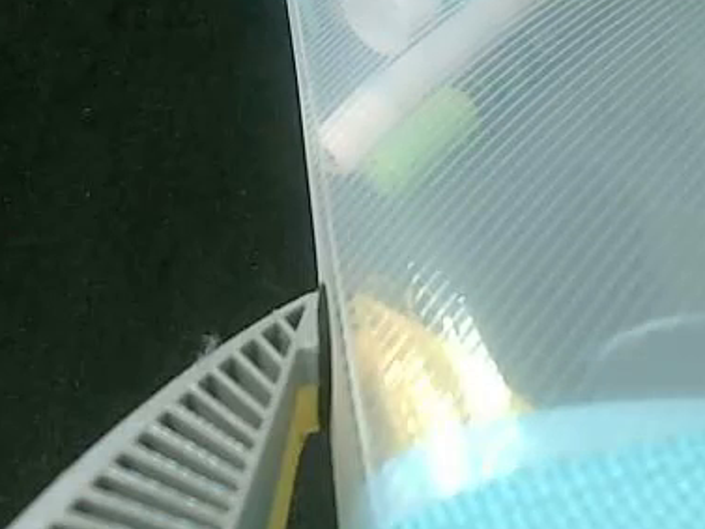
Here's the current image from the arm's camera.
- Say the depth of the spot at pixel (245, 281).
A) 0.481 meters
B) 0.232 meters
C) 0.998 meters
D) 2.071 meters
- B
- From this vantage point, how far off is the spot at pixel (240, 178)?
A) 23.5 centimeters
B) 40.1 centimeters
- A
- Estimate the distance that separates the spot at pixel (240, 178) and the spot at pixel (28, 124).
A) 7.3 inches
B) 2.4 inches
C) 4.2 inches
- B
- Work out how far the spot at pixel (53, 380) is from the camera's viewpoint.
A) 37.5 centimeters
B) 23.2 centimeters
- B
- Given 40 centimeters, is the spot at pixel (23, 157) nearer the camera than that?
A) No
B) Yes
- B
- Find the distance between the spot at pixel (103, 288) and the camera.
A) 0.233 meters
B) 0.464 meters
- A
